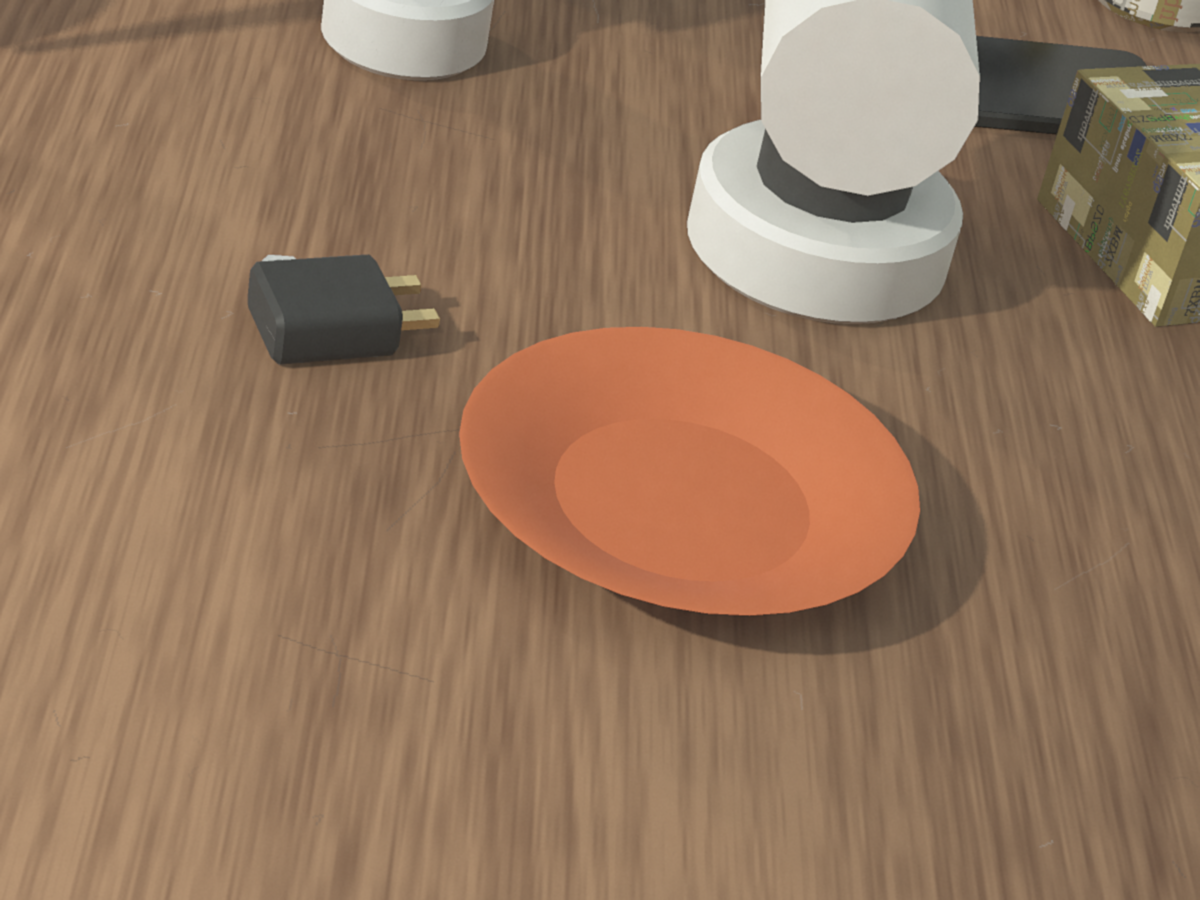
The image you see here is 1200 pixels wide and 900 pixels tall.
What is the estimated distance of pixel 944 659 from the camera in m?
0.808

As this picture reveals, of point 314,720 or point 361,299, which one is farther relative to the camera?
point 361,299

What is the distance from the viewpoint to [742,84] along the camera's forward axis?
1.106 m

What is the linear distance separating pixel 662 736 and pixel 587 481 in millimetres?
121

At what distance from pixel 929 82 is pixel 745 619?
0.223 meters

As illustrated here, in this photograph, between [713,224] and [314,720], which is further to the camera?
[713,224]

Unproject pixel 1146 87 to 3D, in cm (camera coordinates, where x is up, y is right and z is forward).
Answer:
(15.0, 22.6, 102.4)

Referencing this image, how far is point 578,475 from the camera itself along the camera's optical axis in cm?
84.8

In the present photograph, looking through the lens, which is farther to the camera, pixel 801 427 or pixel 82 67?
pixel 82 67

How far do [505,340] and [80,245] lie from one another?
0.162 metres

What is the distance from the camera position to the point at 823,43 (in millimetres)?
896

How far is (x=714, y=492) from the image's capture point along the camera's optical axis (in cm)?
85.3

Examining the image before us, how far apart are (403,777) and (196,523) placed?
12.8 centimetres

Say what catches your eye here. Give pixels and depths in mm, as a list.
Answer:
- plate [689, 470]: 861 mm

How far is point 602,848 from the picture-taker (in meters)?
0.714

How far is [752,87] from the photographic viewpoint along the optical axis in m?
1.105

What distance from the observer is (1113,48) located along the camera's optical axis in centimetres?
120.0

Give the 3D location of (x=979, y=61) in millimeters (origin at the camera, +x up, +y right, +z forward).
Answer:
(180, 176, 1145)
